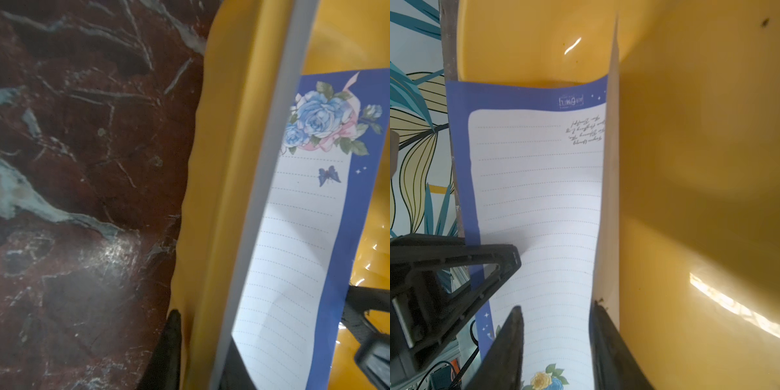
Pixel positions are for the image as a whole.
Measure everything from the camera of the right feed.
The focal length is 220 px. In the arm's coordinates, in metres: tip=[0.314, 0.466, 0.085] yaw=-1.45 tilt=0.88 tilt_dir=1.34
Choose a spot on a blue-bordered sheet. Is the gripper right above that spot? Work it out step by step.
Blue-bordered sheet: pixel (536, 202)
Where the gripper would land: (634, 266)
Error right in the image ≈ -0.064 m
Error up in the image ≈ 0.031 m
Image right, in the arm's axes = (cos(yaw), sin(yaw)) = (cos(-1.45), sin(-1.45)) = (0.121, -0.993)
Image up, in the arm's axes = (-sin(yaw), cos(yaw)) = (0.993, 0.121)
Move = error right × image right + error up × image up = -0.064 × (0.121, -0.993) + 0.031 × (0.993, 0.121) = (0.023, 0.067) m
Goal = tip + move = (0.314, 0.466) + (0.023, 0.067) = (0.337, 0.533) m
Length of the move = √(0.023² + 0.067²) = 0.071 m
Lined up (within 0.02 m)? 0.071 ≥ 0.02, so no
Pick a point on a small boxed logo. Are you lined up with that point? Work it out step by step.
Small boxed logo: pixel (571, 101)
Where the gripper would land: (634, 266)
Error right in the image ≈ -0.048 m
Error up in the image ≈ 0.095 m
Image right, in the arm's axes = (cos(yaw), sin(yaw)) = (cos(-1.45), sin(-1.45)) = (0.121, -0.993)
Image up, in the arm's axes = (-sin(yaw), cos(yaw)) = (0.993, 0.121)
Move = error right × image right + error up × image up = -0.048 × (0.121, -0.993) + 0.095 × (0.993, 0.121) = (0.089, 0.059) m
Goal = tip + move = (0.314, 0.466) + (0.089, 0.059) = (0.403, 0.525) m
Length of the move = √(0.089² + 0.059²) = 0.107 m
Lined up (within 0.02 m)? 0.107 ≥ 0.02, so no
